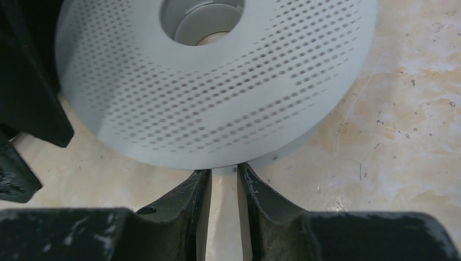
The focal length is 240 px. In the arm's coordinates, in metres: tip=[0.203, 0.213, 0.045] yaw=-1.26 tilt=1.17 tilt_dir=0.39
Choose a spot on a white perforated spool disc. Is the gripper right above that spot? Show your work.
White perforated spool disc: pixel (192, 107)
Spot straight below the gripper: (224, 164)
Offset right in the picture ≈ -0.012 m
Offset up in the picture ≈ 0.026 m
Picture right, in the arm's axes = (cos(yaw), sin(yaw)) = (cos(-1.26), sin(-1.26)) = (0.306, -0.952)
Picture up, in the arm's axes = (-sin(yaw), cos(yaw)) = (0.952, 0.306)
Move = offset right × picture right + offset up × picture up = -0.012 × (0.306, -0.952) + 0.026 × (0.952, 0.306) = (0.021, 0.019) m
New position = tip + move = (0.203, 0.213) + (0.021, 0.019) = (0.224, 0.232) m
Length of the move = √(0.021² + 0.019²) = 0.028 m
Lined up (within 0.02 m)? 0.028 ≥ 0.02, so no
